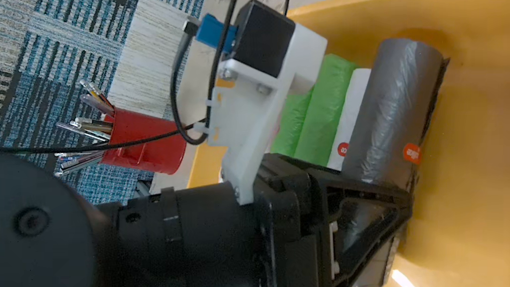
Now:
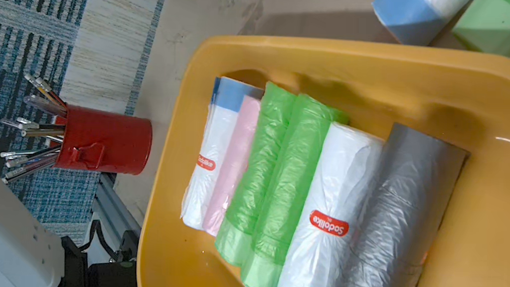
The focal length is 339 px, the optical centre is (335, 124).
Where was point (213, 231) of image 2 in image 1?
hidden
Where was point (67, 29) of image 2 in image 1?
[113, 47]
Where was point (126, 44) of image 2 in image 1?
[163, 61]
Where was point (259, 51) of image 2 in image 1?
hidden
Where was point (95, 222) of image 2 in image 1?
hidden
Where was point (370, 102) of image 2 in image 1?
hidden
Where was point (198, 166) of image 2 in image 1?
hidden
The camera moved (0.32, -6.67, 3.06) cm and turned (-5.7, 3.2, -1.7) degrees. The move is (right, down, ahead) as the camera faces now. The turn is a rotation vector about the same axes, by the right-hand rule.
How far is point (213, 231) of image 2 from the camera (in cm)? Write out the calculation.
In image 1: hidden, so can't triangulate
Depth ≈ 32.0 cm
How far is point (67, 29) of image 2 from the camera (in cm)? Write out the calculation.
In image 1: (113, 47)
Lens distortion: small, but non-square pixels can throw off triangulation
Depth ≈ 61.8 cm
